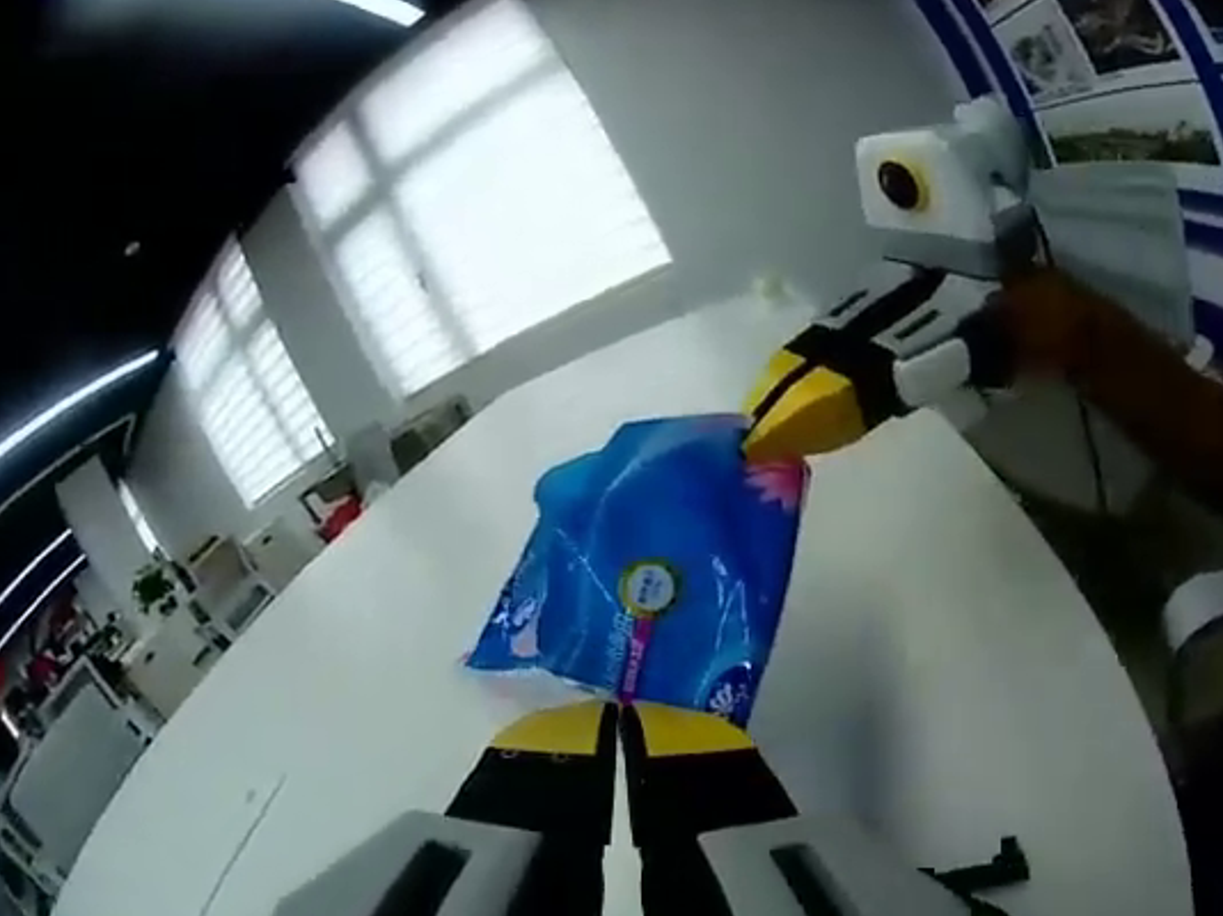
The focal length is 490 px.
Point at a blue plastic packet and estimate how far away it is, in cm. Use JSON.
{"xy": [649, 582], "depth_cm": 15.0}
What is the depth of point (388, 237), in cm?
211.9
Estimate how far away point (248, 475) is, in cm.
337.3
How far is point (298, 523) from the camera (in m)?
2.711
